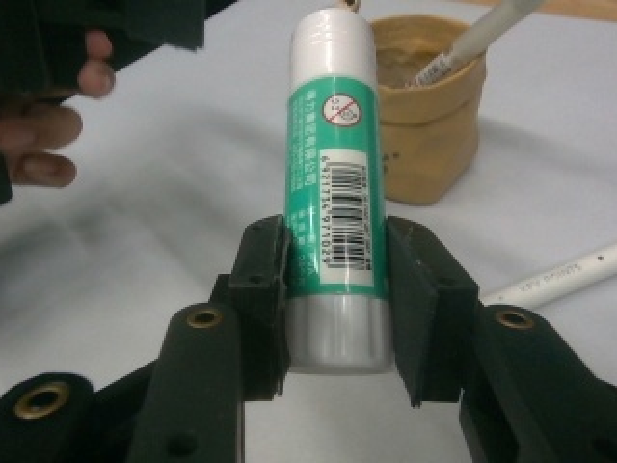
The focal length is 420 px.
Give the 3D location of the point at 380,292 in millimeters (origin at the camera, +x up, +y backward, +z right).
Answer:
(-12, -80, 14)

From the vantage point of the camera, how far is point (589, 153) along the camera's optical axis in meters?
0.241

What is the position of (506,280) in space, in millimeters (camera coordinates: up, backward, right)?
(-23, -201, 93)

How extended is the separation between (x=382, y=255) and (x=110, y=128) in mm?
368

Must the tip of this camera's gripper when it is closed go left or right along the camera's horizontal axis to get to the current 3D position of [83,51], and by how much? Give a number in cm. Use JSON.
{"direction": "left", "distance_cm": 10.7}

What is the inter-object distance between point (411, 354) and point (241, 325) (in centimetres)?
3.0

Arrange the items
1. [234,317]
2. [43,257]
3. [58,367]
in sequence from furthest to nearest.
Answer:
[43,257] > [58,367] > [234,317]

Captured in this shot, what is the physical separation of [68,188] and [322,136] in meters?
0.310

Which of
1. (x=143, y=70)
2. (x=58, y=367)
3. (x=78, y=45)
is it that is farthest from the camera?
(x=143, y=70)

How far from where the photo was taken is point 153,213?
28.6 cm

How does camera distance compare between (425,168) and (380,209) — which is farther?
(425,168)

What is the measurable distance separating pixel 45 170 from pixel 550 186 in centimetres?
26.8

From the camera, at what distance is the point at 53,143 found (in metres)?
0.212

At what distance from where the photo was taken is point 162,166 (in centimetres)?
32.0

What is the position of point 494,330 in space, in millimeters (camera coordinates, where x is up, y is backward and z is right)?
(-15, -65, 28)

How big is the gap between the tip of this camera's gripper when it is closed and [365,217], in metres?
0.032

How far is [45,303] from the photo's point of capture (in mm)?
251

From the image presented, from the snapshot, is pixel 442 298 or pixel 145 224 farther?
pixel 145 224

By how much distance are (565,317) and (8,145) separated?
0.266 metres

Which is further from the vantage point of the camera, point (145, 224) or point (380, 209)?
point (145, 224)

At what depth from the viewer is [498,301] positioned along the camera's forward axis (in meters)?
0.181

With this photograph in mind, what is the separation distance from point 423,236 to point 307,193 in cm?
2.4

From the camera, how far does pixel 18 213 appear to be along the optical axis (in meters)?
0.320

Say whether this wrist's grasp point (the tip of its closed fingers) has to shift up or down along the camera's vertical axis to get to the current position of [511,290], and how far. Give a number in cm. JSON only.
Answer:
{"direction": "down", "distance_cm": 1.9}

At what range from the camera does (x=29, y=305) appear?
252mm

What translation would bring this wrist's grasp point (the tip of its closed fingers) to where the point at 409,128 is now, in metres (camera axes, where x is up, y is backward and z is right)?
(0.055, -0.087, 0.043)

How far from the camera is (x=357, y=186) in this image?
0.279ft
